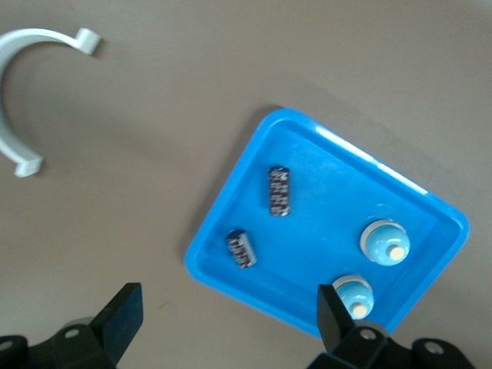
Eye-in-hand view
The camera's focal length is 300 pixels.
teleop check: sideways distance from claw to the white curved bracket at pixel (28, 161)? With respect to the gripper tips, the lateral displacement of the white curved bracket at pixel (28, 161) is 262 mm left.
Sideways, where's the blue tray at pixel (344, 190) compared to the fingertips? The off-center distance of the blue tray at pixel (344, 190) from the gripper centerline is 143 mm right.
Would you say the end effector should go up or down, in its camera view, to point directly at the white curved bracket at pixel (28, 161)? Judging by the wrist camera, the tool tip reaches alignment with the white curved bracket at pixel (28, 161) by moving up.
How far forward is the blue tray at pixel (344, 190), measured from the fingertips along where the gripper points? Along where the gripper points, the separation between its tips and the blue tray at pixel (344, 190) is 255 mm.
